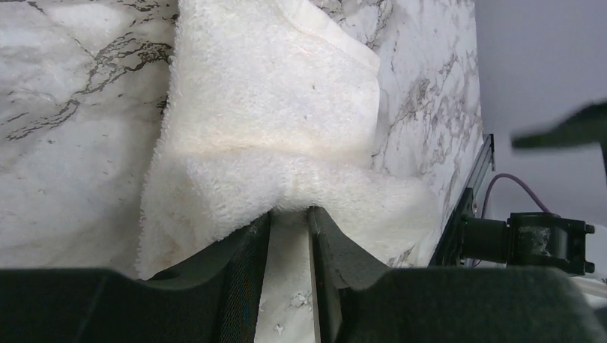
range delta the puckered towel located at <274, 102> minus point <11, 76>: 0.06 m
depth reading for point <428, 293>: 0.03 m
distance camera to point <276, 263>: 0.16 m
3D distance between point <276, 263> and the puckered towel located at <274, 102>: 0.08 m
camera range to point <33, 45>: 0.09 m
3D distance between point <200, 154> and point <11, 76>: 0.06 m
